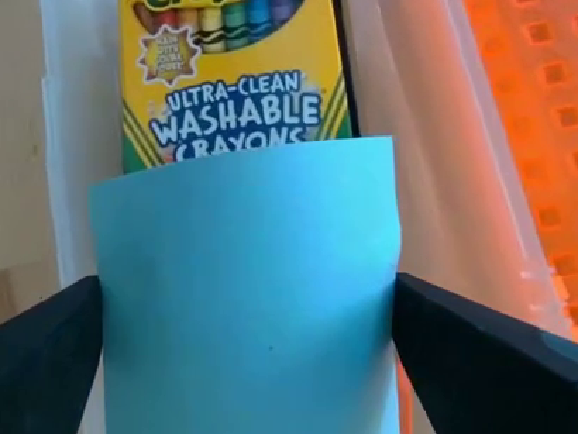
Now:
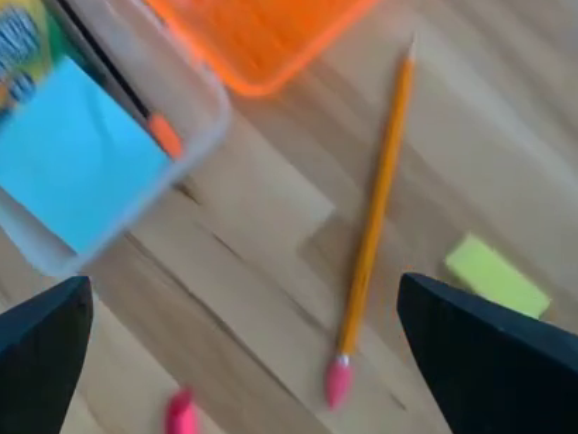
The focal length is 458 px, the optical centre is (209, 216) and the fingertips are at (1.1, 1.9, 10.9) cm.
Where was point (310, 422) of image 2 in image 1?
out of view
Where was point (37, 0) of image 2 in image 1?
[341, 89]
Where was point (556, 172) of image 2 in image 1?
out of view
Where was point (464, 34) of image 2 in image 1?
out of view
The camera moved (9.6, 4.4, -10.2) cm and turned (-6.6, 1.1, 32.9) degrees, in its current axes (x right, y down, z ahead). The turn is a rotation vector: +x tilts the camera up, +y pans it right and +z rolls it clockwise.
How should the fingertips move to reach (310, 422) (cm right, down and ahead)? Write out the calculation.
Same point in image 1: out of view, so can't triangulate
Estimated depth ≈ 24.8 cm
Right of the camera = (x - centre x) * depth / focal length = (310 - 209) * 24.8 / 458 = 5.5 cm
Down from the camera = (y - centre y) * depth / focal length = (422 - 216) * 24.8 / 458 = 11.2 cm
Offset = (right, down, depth) - fingertips = (5.5, 11.2, 24.8) - (1.1, 1.9, 10.9) = (4.4, 9.3, 13.9) cm
Would closing now pinch that exact spot? no
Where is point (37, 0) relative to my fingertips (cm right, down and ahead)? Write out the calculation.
Same point in image 1: (341, 89)
Lens distortion: small
With the camera's turn undone = (341, 89) rotated by (6.6, -1.1, -32.9) degrees = (229, -19)
Parallax in x = 229 - 37 = 192 px
Pixels from centre = 229 - 209 = 20 px
Depth = (focal length * move right - pixels from centre * move ahead) / parallax = (458 * 9.6 - 20 * (-10.2)) / 192 = (4396.8 - (-204)) / 192 = 4600.8 / 192 = 24.0 cm
Right of the camera = (x - centre x) * depth / focal length = (37 - 209) * 24.0 / 458 = -9.0 cm
Down from the camera = (y - centre y) * depth / focal length = (0 - 216) * 24.0 / 458 = -11.3 cm
Offset = (right, down, depth) - fingertips = (-9.0, -11.3, 24.0) - (1.1, 1.9, 10.9) = (-10.1, -13.2, 13.1) cm
Would closing now pinch that exact spot? no
